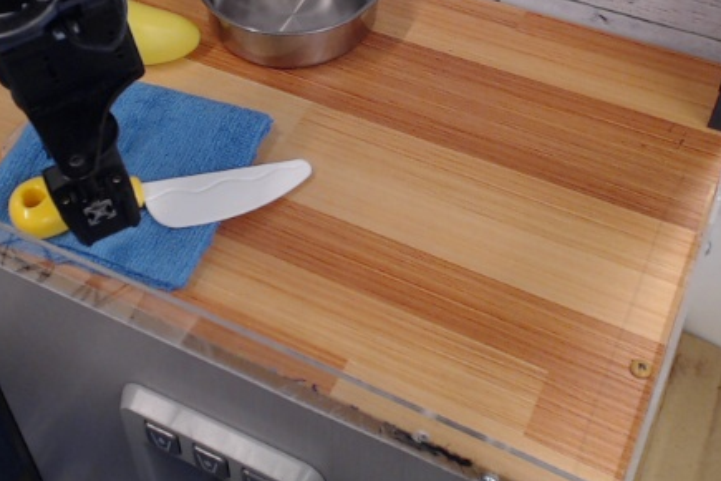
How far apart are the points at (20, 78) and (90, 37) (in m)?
0.029
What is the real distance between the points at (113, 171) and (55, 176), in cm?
2.1
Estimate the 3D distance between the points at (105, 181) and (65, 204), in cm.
1.7
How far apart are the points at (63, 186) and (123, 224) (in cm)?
4.8
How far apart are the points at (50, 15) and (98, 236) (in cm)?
10.5
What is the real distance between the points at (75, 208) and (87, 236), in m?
0.023
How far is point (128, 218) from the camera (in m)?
0.408
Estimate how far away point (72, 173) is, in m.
0.352
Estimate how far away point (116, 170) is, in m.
0.372
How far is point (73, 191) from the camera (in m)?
0.372
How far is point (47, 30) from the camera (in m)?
0.350
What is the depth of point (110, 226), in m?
0.407
